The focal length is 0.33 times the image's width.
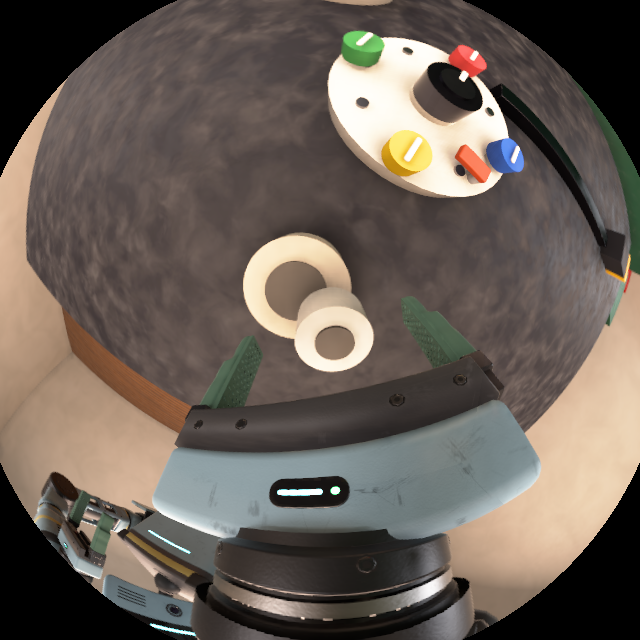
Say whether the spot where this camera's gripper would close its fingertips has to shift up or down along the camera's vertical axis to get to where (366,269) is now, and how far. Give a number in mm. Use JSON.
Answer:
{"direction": "up", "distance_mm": 60}

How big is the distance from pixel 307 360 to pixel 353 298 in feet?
0.20

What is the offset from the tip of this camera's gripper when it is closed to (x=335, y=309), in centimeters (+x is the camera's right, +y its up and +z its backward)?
(0.5, 1.4, 0.8)

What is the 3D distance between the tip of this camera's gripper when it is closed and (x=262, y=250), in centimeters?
8.4

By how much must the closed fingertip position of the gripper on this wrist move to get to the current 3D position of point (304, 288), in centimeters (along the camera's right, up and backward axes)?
(-1.9, 3.3, -2.4)

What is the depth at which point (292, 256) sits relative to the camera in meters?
0.17

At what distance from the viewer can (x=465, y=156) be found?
109 millimetres

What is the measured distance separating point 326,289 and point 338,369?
0.220ft

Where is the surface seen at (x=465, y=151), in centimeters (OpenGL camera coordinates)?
(12.3, 14.3, -10.7)

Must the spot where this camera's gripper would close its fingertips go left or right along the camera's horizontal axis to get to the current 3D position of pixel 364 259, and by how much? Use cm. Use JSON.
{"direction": "right", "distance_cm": 4.1}

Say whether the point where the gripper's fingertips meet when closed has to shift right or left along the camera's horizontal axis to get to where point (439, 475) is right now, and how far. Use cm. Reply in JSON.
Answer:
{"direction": "right", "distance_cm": 2.0}

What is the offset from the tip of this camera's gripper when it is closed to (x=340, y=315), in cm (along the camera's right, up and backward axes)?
(0.9, 1.0, 0.5)

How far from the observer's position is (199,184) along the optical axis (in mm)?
171

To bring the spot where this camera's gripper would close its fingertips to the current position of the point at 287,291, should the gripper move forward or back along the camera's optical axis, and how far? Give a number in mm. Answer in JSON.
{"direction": "forward", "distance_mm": 25}

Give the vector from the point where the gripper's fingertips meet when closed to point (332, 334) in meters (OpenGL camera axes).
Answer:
(0.003, -0.004, 0.001)

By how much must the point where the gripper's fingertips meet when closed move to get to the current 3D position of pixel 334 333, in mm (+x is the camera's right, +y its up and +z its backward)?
(5, -3, 2)

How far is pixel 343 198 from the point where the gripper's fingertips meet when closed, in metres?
0.13

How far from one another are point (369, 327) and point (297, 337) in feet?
0.18

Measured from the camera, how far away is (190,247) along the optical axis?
20.3 centimetres

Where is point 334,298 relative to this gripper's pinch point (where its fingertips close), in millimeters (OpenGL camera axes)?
(5, 22, -3)
